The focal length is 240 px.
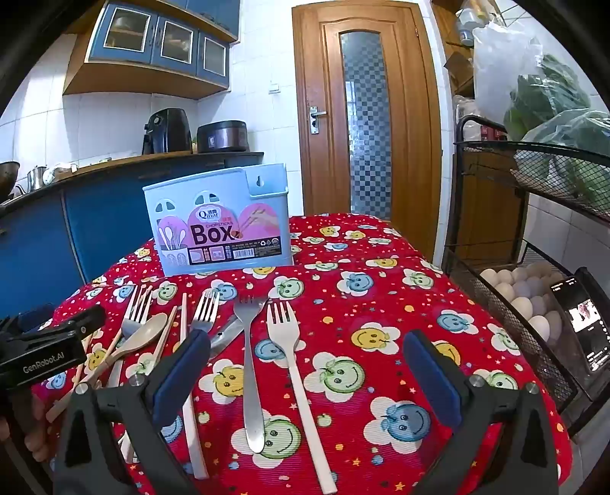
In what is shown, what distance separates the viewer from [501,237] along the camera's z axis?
1.960 ft

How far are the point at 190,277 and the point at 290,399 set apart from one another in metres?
0.201

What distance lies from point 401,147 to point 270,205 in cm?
124.5

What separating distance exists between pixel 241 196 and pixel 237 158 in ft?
3.608

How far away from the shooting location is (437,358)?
0.253 feet

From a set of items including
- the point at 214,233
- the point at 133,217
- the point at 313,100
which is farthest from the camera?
the point at 313,100

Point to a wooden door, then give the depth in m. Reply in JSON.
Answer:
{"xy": [365, 114], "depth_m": 1.135}

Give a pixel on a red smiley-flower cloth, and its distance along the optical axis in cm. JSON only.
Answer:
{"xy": [381, 305], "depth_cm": 20.4}

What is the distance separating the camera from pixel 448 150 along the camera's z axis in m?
1.077

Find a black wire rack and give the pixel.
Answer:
[534,289]

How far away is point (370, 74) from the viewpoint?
100.7cm

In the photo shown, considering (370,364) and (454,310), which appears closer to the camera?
(370,364)

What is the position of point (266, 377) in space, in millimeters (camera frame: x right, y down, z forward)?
(-26, 76, 143)

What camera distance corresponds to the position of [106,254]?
1.699 ft

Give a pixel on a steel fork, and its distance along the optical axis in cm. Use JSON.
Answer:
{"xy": [251, 365], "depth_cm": 15.3}

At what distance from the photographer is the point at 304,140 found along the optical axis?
1281 millimetres

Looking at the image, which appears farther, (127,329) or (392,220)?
(392,220)

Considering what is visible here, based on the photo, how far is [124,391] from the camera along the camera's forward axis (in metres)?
0.051

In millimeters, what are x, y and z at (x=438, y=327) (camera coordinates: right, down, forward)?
(106, 51, 161)

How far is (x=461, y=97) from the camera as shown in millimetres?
744

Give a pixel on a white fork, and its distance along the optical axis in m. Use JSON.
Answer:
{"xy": [294, 362], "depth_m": 0.151}

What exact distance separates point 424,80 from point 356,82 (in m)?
0.426
